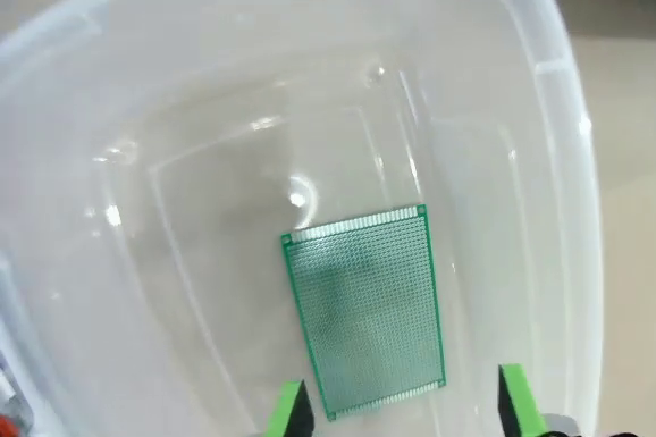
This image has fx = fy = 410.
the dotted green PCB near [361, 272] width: 0.08 m
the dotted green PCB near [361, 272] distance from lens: 0.23 m
